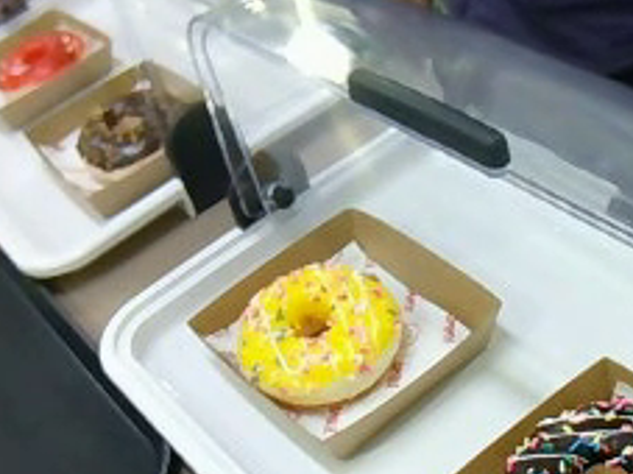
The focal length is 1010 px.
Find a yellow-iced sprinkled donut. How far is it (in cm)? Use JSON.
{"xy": [319, 333], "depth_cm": 56.6}
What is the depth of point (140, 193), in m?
0.727
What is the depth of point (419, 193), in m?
0.677
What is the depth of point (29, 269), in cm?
66.2
